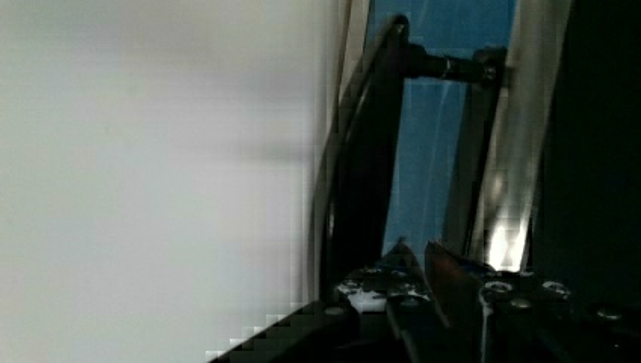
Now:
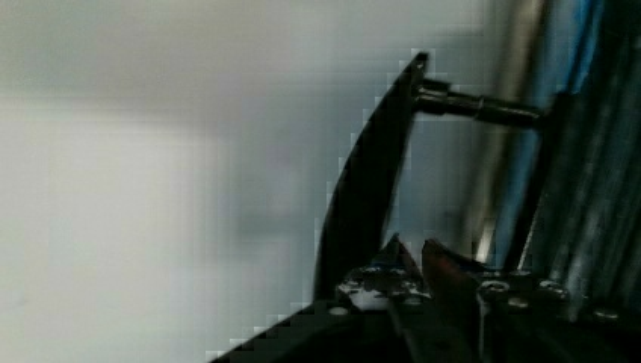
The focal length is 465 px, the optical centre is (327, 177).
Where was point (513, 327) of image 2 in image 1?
on the gripper
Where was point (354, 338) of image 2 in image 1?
on the gripper
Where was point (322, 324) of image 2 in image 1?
on the gripper
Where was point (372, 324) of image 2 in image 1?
on the gripper
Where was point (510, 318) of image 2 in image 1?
on the gripper
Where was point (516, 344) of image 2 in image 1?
on the gripper
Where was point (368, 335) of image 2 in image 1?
on the gripper
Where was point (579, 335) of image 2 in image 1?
on the gripper
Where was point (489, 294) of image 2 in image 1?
on the gripper
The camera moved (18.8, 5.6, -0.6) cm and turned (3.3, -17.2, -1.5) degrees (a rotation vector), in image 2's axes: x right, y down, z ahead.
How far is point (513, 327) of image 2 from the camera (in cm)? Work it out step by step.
Same point in image 1: it moves with the camera, so can't triangulate
Depth ≈ 11.6 cm
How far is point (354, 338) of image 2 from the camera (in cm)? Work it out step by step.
Same point in image 1: it moves with the camera, so can't triangulate
Depth ≈ 10.6 cm
